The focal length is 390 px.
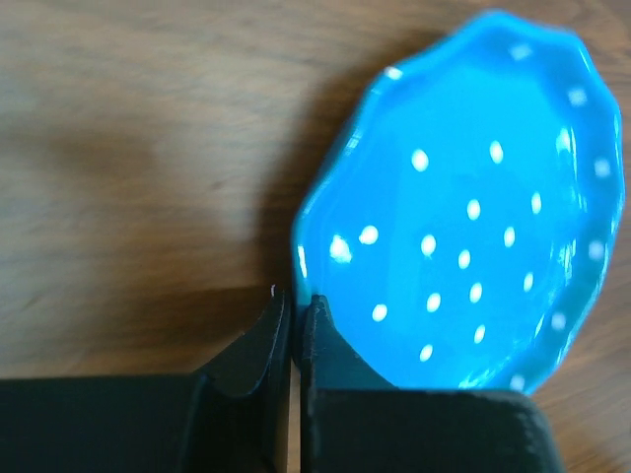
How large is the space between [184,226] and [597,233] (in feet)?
0.716

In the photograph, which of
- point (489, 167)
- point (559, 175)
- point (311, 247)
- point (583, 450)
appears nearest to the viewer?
point (311, 247)

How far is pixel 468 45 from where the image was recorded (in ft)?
0.484

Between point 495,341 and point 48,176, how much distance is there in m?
0.221

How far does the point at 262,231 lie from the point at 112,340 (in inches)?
2.49

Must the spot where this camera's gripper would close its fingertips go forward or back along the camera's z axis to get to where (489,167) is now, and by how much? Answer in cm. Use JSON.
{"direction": "forward", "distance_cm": 3.3}

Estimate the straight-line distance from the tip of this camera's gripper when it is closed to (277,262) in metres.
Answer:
0.018

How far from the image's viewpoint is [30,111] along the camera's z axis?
4.08 inches

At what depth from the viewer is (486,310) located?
20.7cm

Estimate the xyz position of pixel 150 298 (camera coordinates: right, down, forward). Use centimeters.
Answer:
(-5.9, 2.0, 13.1)

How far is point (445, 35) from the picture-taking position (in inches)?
6.19

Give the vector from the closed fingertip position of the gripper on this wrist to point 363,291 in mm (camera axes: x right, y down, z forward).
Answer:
(26, -3, 13)

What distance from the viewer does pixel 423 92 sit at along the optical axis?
15.1 centimetres

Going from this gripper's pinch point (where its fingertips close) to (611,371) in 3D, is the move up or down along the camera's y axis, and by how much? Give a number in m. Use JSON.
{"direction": "down", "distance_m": 0.086}

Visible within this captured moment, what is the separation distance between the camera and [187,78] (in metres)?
0.119

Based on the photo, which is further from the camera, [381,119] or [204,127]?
[381,119]

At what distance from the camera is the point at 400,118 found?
0.491 ft

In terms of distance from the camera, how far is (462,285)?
19.3 cm

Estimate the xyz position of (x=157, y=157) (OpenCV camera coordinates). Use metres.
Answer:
(-0.052, -0.026, 0.121)

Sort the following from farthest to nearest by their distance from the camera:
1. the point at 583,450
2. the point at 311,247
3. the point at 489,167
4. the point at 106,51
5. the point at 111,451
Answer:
the point at 583,450 > the point at 489,167 > the point at 311,247 > the point at 106,51 > the point at 111,451

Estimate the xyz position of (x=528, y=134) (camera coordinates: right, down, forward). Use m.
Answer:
(0.102, -0.052, 0.187)

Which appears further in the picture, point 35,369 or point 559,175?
point 559,175

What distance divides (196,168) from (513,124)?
0.146 m

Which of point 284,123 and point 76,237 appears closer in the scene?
point 76,237

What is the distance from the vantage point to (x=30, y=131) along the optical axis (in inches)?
4.12

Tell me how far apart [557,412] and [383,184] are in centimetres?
26.0

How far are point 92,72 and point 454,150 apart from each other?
137mm
